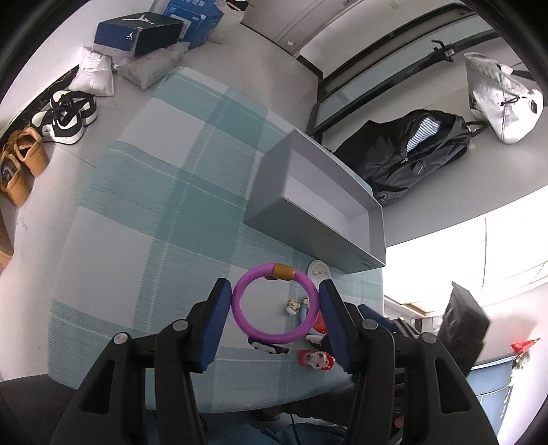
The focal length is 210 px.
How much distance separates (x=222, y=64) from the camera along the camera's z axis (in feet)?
3.061

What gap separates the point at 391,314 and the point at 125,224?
1531mm

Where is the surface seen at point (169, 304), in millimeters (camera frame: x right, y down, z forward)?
(-81, 56, 144)

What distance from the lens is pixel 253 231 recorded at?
0.703ft

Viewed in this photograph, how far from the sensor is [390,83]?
0.661m

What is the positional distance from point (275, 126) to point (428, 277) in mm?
817

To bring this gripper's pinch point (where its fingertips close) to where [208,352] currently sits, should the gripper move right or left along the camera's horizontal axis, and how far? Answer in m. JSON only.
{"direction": "left", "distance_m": 0.025}

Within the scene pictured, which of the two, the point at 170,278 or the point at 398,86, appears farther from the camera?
the point at 398,86

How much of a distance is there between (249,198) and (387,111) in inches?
34.49

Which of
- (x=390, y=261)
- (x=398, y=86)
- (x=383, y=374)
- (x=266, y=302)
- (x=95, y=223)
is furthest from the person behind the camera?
(x=398, y=86)

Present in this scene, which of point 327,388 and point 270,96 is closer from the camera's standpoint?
point 327,388

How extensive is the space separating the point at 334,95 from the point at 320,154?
4.411 ft

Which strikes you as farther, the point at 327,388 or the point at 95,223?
the point at 327,388

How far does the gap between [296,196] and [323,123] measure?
0.953 meters

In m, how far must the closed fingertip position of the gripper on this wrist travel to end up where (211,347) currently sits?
0.062

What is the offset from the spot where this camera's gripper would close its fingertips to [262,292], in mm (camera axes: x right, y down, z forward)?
(-11, 23, 70)

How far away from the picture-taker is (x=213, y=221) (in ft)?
0.621

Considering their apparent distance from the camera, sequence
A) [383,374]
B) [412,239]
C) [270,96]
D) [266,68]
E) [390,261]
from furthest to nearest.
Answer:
[266,68] → [270,96] → [390,261] → [412,239] → [383,374]

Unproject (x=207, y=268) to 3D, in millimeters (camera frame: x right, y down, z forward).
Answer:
(-57, 30, 173)

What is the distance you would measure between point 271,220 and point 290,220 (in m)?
0.018

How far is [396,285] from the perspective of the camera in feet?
2.660

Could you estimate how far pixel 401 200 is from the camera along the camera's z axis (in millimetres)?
555

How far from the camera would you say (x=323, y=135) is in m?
1.058

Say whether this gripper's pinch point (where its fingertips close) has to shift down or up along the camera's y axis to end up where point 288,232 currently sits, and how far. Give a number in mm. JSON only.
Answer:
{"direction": "up", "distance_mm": 35}

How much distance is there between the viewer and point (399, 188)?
1.675ft

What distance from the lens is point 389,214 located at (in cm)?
57.7

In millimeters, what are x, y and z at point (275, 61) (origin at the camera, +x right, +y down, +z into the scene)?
(12, -1480, 1367)
